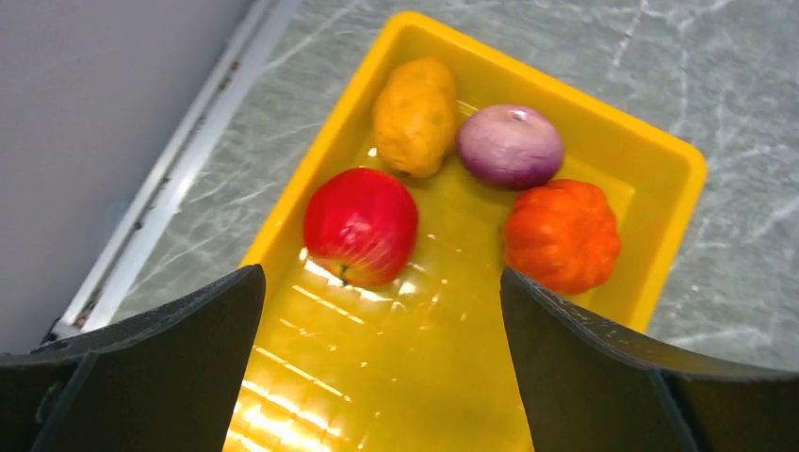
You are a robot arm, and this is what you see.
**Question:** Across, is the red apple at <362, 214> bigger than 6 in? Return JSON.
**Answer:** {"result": false}

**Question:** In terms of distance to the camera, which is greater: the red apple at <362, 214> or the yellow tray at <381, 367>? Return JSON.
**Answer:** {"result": "yellow tray"}

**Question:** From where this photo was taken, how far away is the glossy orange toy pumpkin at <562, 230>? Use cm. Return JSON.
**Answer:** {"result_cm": 25.9}

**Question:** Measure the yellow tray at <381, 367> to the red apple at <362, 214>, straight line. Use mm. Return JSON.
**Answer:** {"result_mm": 125}

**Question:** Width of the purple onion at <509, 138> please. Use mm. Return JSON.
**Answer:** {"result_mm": 72}

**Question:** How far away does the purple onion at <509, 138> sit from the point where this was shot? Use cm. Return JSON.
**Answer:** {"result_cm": 27.3}

